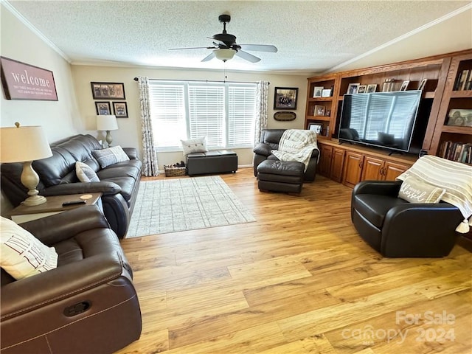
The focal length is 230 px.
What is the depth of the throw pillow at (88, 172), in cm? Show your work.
Opposite edges: (76, 162), (100, 180)
Actual size across the line of sight: about 36.7 cm
Size in the image = sqrt((100 - 76)^2 + (180 - 162)^2) = 30 px
Depth = focal length * actual size / size in the image = 230 * 36.7 / 30 = 281.4 cm
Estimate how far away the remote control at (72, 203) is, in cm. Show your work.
Opposite edges: (62, 204), (86, 202)
Actual size across the line of sight: about 22.5 cm
Size in the image = sqrt((86 - 62)^2 + (204 - 202)^2) = 24 px
Depth = focal length * actual size / size in the image = 230 * 22.5 / 24 = 215.6 cm
